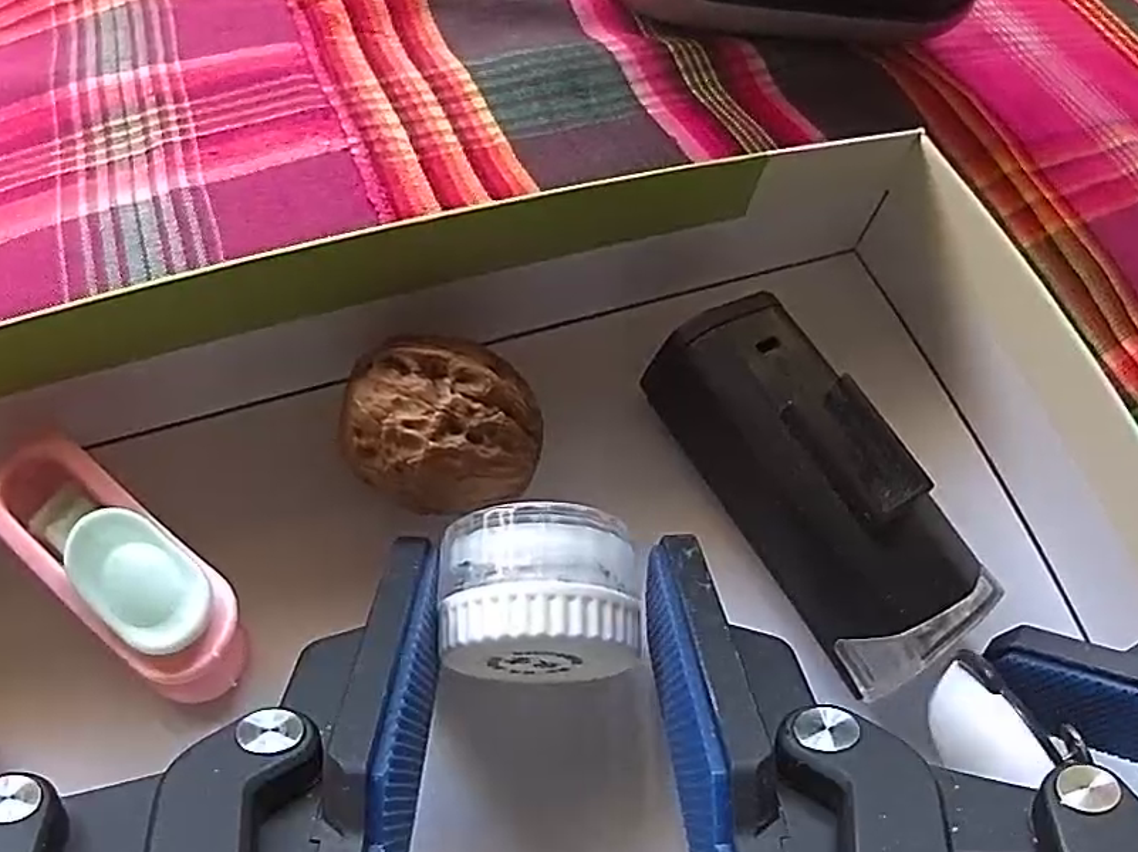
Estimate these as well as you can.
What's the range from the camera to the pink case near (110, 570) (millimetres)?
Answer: 100
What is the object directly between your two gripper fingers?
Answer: It is a small round container, part clear and part white with a ridged edge.
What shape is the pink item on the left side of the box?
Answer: It is a long, narrow shape with rounded ends.
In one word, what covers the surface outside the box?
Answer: Cloth
